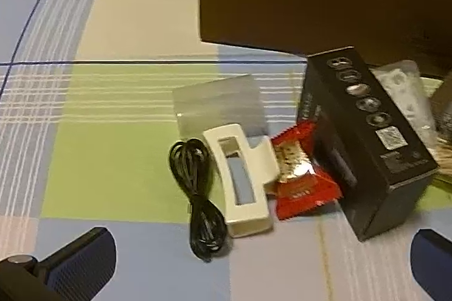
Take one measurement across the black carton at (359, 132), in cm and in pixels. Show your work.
Real size ≈ 14.1 cm
Opposite edges: (318, 54), (406, 219)
Apparent size = √((406 − 318)² + (219 − 54)²) = 187 px
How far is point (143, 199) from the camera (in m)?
0.336
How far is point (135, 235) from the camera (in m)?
0.316
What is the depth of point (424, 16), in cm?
39.2
